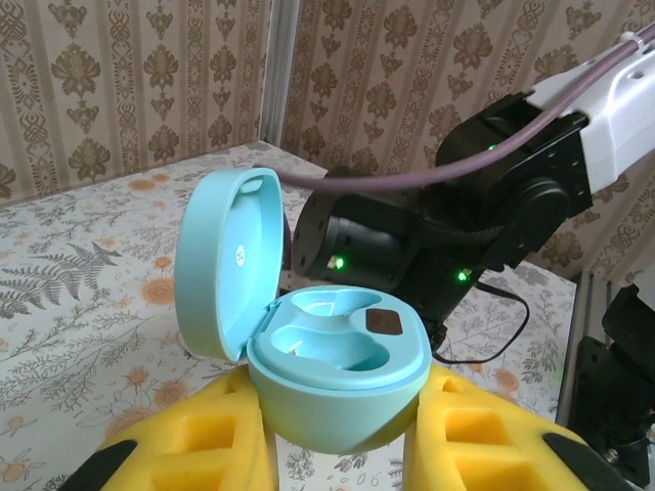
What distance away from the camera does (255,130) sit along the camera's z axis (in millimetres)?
951

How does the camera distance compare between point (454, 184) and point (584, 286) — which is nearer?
point (454, 184)

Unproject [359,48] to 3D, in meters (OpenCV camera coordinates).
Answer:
(0.057, -0.392, 0.786)

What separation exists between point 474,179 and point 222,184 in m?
0.184

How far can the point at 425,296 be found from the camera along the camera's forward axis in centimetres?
26.3

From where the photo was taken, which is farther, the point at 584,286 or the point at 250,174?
the point at 584,286

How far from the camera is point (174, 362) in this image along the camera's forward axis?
0.387 m

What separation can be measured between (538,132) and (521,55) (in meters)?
0.533

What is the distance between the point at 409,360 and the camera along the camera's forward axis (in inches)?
3.01

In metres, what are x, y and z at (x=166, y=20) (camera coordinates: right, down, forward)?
(-0.270, -0.370, 0.648)

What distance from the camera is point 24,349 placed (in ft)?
1.201

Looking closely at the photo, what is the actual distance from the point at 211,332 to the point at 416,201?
192mm

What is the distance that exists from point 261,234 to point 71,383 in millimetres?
336

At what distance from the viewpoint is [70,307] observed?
1.369ft

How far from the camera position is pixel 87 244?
0.503 meters

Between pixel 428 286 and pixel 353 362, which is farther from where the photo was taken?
pixel 428 286

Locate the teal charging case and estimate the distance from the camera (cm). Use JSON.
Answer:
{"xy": [338, 373], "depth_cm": 7.2}

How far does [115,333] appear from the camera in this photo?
40.0 centimetres
